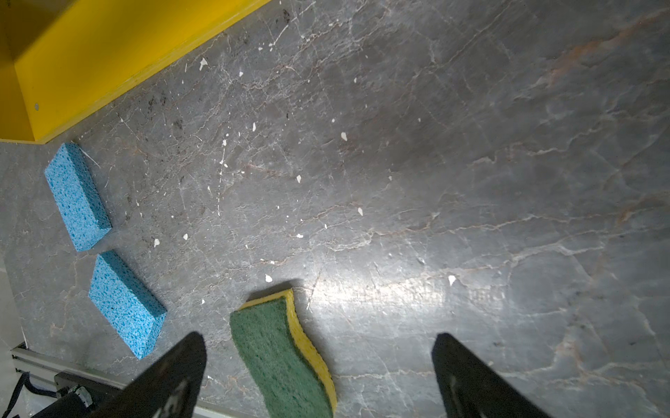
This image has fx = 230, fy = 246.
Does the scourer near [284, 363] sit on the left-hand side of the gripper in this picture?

Yes.

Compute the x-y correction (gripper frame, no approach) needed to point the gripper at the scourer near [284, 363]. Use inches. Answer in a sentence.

The alignment correction needed for the scourer near [284, 363] in the gripper's frame is 1.1in to the left and 4.6in down.

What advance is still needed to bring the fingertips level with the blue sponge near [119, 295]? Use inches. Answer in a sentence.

The gripper's remaining advance to be level with the blue sponge near [119, 295] is 6.5in.

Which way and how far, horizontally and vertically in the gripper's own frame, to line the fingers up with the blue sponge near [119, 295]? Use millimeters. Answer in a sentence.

To line the gripper up with the blue sponge near [119, 295] in its own frame, it should move 254mm to the left and 141mm down.

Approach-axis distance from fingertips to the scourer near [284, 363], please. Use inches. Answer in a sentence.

Moving straight along its axis, the tool tip reaches the level of the scourer near [284, 363] after 2.6in.

